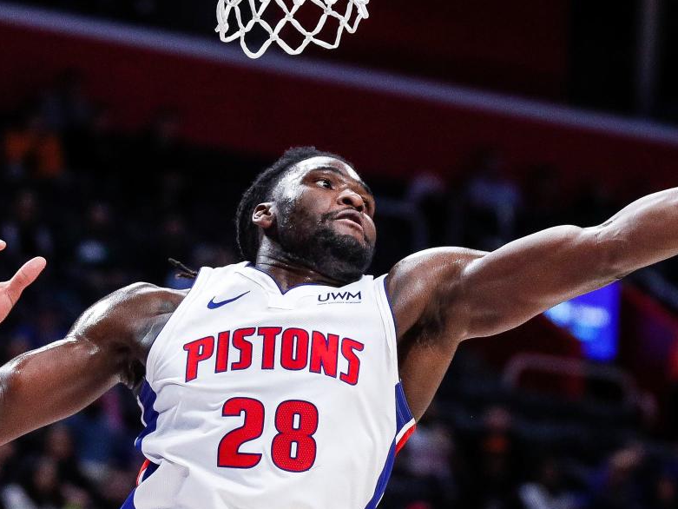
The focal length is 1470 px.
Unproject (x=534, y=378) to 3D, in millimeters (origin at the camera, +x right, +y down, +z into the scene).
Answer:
(2108, 1336, 15840)

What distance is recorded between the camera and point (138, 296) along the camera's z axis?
13.8 ft

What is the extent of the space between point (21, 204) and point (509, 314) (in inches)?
327

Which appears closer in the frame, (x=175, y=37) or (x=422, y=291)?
(x=422, y=291)

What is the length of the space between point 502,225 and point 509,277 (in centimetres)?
1184

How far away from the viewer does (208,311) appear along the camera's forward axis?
13.2ft

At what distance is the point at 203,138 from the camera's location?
1664 cm

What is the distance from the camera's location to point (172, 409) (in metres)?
3.90

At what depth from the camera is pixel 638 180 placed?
18.3 meters

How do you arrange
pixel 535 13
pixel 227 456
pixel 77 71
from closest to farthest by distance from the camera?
pixel 227 456, pixel 77 71, pixel 535 13

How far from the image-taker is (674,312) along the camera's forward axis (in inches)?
635

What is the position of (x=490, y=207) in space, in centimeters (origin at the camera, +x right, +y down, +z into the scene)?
(167, -52, 1622)

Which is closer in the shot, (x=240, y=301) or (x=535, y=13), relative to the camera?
(x=240, y=301)

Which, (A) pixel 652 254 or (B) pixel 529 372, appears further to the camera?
(B) pixel 529 372

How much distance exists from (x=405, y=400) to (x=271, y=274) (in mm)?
565

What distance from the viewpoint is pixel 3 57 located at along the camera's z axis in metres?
15.4

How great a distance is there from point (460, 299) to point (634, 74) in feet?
51.8

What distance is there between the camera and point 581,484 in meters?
12.4

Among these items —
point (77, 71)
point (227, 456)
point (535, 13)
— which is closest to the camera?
point (227, 456)

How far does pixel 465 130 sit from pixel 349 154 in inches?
61.6

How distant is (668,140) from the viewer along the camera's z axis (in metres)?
18.8

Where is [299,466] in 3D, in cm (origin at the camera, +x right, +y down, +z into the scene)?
(-10, 53, 370)

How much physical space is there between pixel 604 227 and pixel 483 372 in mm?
11074
